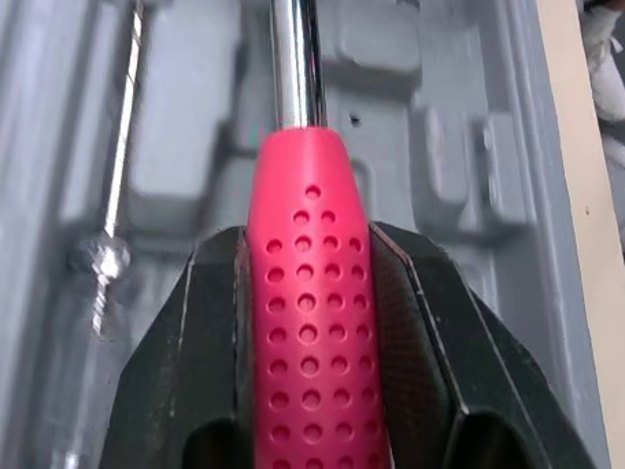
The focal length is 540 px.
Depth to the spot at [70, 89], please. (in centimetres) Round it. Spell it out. eleven centimetres
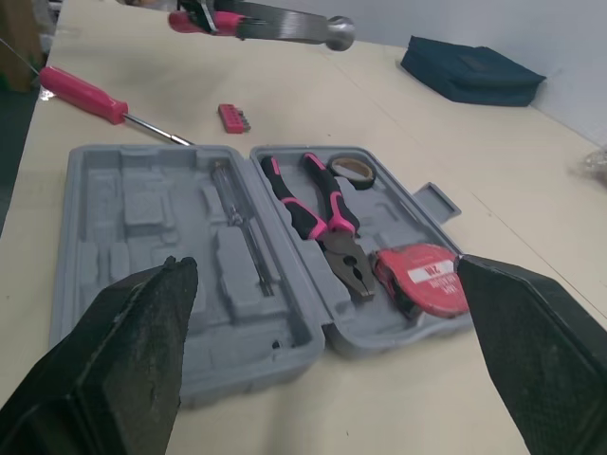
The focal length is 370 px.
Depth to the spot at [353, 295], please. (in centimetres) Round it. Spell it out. twenty-two centimetres
